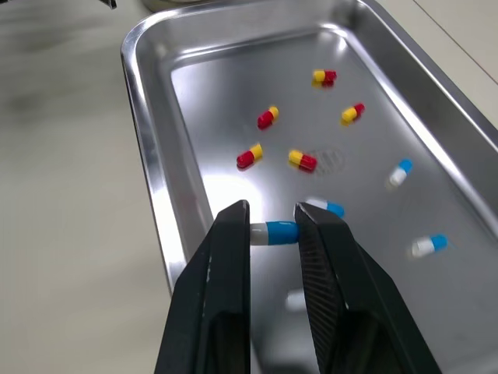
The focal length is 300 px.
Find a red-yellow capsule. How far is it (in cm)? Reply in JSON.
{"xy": [303, 160], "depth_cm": 19.6}
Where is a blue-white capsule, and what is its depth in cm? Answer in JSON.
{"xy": [424, 245], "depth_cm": 17.6}
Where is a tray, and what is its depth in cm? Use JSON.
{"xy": [206, 66], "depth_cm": 24.1}
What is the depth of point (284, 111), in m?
0.222
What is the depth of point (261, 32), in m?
0.262
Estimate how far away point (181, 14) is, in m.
0.243
